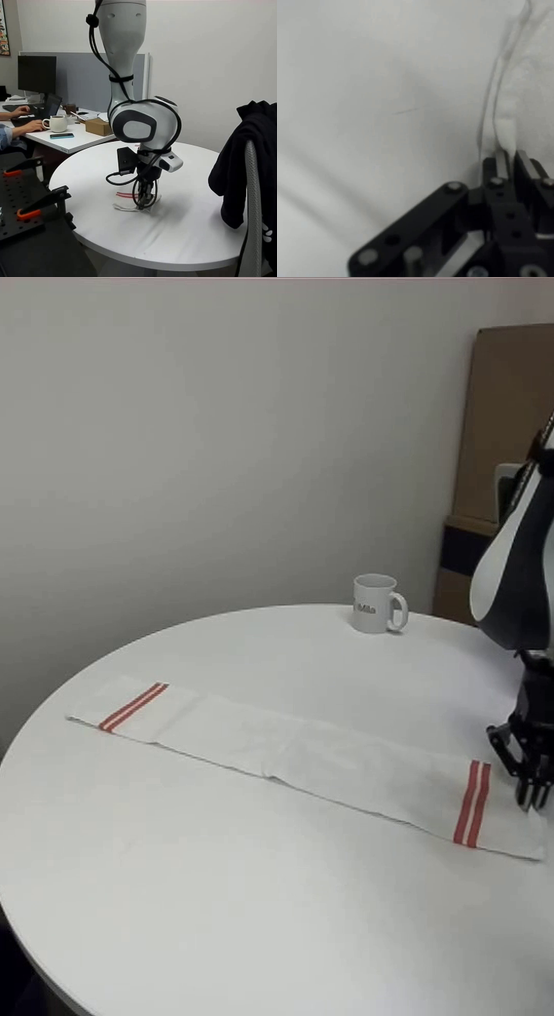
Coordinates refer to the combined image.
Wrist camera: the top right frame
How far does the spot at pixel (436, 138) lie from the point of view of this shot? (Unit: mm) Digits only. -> 169
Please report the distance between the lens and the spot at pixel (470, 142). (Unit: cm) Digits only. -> 16.7
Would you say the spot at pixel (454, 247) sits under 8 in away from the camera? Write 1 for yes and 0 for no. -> 1
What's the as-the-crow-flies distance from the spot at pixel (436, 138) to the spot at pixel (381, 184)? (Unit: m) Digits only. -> 0.045
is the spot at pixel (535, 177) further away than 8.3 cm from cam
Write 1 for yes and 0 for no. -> 1
